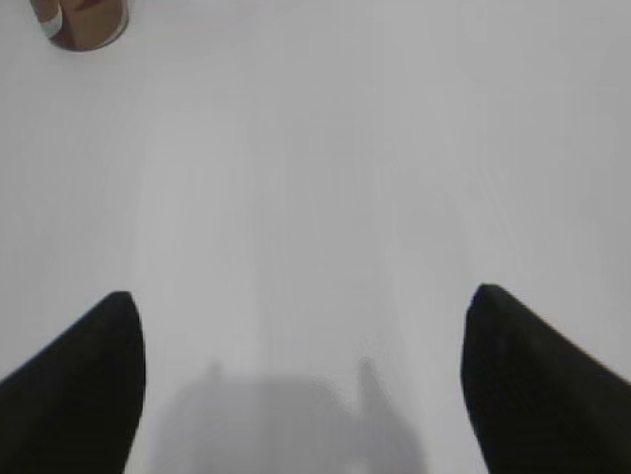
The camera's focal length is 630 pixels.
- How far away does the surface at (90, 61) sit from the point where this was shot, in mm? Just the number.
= 411
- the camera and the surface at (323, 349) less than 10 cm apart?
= No
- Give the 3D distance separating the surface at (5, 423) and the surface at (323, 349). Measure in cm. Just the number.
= 23.2
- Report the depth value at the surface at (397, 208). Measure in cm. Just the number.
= 34.6
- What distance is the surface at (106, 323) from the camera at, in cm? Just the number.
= 10.3
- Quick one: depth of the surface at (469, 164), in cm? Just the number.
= 36.2
